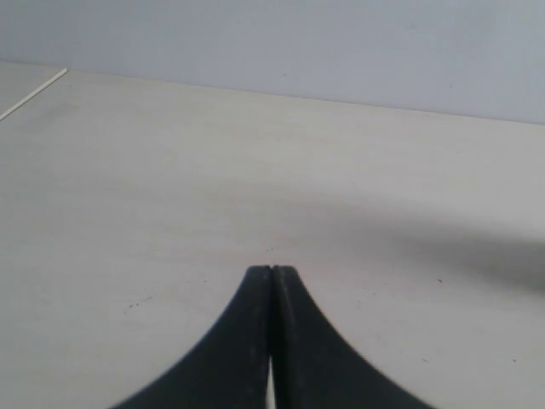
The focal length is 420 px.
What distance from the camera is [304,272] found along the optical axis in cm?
36.3

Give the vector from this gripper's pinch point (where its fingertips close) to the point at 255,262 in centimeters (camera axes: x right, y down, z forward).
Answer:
(-1.5, 3.5, 24.9)

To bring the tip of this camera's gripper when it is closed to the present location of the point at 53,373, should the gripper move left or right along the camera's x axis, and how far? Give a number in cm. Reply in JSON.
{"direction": "left", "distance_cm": 14.3}

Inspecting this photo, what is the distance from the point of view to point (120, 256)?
36.2cm

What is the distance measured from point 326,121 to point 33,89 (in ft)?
1.396

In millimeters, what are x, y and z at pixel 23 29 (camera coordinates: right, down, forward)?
(-380, -240, 651)

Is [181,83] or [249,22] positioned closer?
[249,22]

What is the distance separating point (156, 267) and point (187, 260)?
27 mm

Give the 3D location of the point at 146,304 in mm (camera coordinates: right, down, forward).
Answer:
(-95, 91, 324)

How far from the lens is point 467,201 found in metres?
0.471

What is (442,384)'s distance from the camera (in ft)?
0.950

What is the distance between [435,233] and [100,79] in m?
0.540

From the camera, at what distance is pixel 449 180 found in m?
0.505

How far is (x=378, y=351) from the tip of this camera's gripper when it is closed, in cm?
22.0

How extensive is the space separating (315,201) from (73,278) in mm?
240

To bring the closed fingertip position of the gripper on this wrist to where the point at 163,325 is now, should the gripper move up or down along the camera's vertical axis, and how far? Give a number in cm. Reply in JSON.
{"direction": "down", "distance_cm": 7.1}

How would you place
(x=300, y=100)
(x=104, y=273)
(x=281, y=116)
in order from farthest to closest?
(x=300, y=100) > (x=281, y=116) > (x=104, y=273)

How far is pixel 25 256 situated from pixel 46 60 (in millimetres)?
442

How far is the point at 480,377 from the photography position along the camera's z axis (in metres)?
0.296

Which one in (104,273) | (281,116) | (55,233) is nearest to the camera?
(104,273)

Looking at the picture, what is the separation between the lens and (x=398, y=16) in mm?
589

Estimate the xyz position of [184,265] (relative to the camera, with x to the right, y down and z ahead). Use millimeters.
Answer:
(-74, 68, 359)

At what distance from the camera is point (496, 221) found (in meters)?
0.445

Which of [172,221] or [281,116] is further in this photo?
[281,116]

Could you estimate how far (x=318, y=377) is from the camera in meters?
0.067

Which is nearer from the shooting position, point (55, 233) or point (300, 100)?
point (55, 233)

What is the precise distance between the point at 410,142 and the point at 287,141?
6.71 inches
